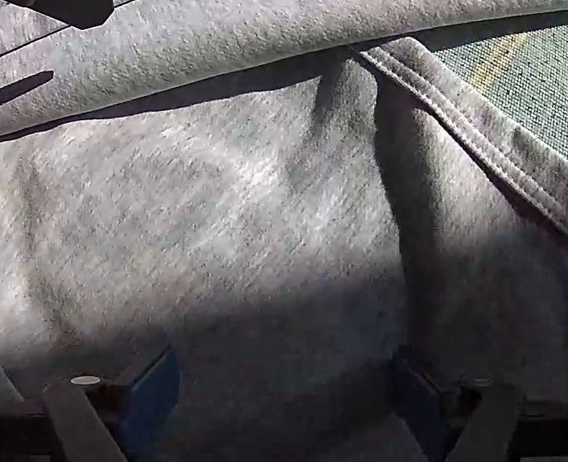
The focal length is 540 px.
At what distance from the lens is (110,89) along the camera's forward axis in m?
0.207

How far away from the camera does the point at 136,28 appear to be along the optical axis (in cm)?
20.4

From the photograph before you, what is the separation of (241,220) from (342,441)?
0.082m

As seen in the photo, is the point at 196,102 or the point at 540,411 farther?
the point at 196,102

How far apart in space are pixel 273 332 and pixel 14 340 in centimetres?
10.2

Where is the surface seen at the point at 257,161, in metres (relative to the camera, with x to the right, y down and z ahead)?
(-0.010, -0.025, 0.196)

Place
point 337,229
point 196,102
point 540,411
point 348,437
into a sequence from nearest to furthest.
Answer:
point 540,411, point 348,437, point 337,229, point 196,102

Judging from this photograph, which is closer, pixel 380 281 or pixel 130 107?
pixel 380 281

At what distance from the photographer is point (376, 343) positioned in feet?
0.546

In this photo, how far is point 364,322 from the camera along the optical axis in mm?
170

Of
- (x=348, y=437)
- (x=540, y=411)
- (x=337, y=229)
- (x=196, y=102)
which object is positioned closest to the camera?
(x=540, y=411)

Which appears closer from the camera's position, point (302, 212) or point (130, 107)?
point (302, 212)

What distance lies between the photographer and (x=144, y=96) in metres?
0.214

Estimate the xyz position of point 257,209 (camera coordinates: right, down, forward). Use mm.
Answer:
(-9, -7, 189)

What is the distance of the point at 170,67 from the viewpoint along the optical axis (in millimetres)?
202

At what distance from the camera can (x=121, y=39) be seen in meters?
0.204

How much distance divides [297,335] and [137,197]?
0.260 feet

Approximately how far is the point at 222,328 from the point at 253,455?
0.140 ft

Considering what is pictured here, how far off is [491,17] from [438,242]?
9.4 centimetres

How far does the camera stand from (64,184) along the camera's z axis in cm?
20.6

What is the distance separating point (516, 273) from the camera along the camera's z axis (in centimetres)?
16.3

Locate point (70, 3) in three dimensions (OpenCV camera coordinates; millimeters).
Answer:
(-72, -77, 162)

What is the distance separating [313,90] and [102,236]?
9.7 cm
